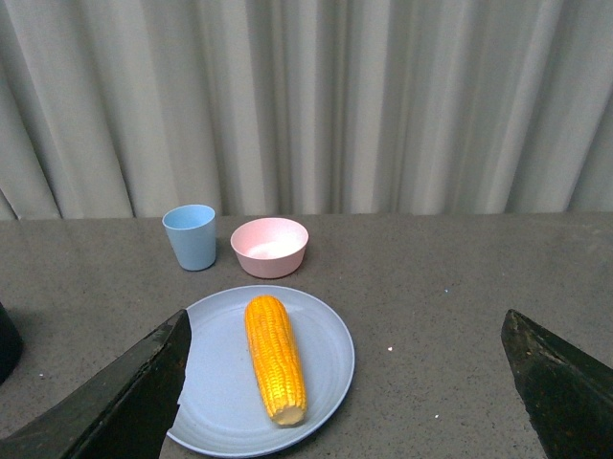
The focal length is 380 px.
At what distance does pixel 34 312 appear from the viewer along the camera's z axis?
0.516 m

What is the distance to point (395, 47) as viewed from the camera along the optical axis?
61.8cm

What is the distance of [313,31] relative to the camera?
59.6 cm

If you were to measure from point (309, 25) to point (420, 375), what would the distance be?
528 mm

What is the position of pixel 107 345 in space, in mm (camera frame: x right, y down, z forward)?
(-242, 136, 461)

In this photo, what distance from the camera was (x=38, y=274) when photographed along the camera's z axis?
1.935 feet

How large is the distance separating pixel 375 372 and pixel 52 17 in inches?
26.27

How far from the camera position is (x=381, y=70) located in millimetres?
626

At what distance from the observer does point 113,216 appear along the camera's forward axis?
0.748 m

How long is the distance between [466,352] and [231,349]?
0.897 feet

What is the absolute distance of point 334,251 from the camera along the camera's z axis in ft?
2.076

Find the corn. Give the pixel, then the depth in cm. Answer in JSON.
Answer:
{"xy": [275, 358], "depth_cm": 37.8}

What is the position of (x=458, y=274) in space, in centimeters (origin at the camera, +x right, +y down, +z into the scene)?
(22.6, 6.1, 56.8)

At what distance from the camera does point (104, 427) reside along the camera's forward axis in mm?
65

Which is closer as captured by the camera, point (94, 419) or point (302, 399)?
point (94, 419)

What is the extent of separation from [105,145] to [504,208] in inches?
29.95

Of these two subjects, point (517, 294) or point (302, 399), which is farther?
point (517, 294)

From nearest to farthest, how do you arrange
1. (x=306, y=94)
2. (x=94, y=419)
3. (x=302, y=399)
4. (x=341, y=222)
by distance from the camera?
(x=94, y=419) → (x=302, y=399) → (x=306, y=94) → (x=341, y=222)
